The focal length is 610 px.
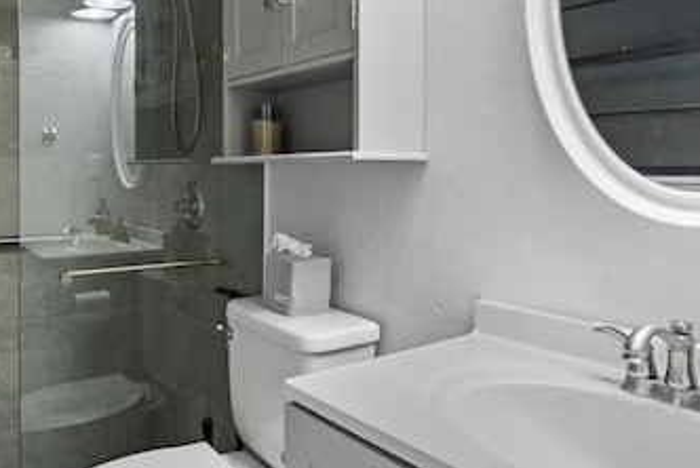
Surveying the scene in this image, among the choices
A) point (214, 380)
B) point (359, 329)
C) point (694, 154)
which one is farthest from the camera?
point (214, 380)

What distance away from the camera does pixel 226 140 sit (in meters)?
1.80

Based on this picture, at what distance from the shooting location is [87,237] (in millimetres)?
1653

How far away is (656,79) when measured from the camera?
3.38 ft

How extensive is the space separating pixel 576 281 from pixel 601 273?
50 millimetres

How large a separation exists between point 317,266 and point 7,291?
4.76ft

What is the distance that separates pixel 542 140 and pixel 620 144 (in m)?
0.15

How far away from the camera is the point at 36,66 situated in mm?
1521

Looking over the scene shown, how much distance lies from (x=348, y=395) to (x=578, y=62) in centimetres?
72

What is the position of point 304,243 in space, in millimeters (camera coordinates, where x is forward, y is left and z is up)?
(1746, 137, -22)

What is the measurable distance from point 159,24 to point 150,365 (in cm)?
102

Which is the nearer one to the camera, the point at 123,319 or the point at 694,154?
the point at 694,154

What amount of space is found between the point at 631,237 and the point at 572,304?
0.17m

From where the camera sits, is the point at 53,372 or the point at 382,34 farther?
the point at 53,372

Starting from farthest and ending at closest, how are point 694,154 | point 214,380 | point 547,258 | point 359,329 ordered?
point 214,380 → point 359,329 → point 547,258 → point 694,154

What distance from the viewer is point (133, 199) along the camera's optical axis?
1698mm

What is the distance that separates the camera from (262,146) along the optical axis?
1.75 meters

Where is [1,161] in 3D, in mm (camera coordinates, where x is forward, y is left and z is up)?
(2250, 1378, 287)

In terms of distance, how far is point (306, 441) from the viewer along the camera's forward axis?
37.6 inches

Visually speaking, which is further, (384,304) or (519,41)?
(384,304)

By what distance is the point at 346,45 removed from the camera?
1.34m

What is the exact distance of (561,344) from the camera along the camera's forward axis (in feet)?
3.80

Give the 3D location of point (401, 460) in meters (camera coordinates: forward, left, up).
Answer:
(0.81, -0.06, -0.28)
